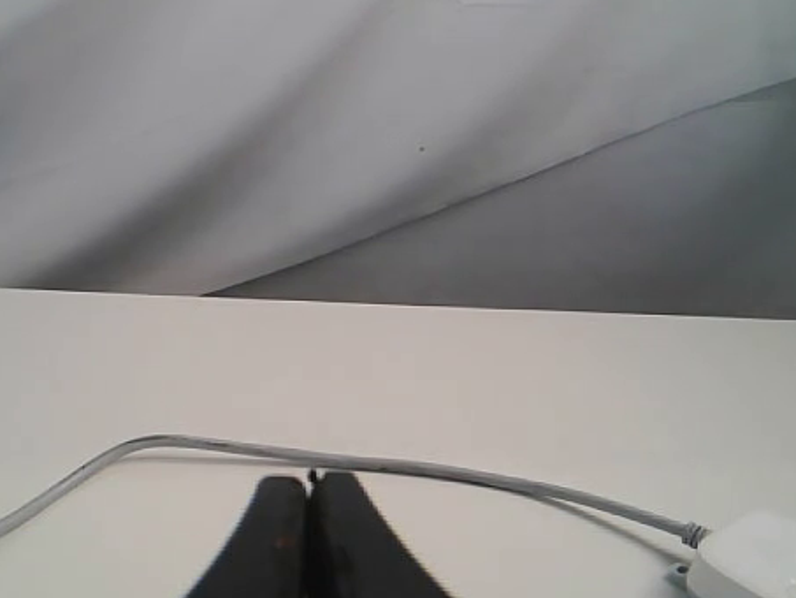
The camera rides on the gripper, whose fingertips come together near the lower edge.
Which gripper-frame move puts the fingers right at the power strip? Right 0.210 metres, down 0.162 metres and forward 0.219 metres.
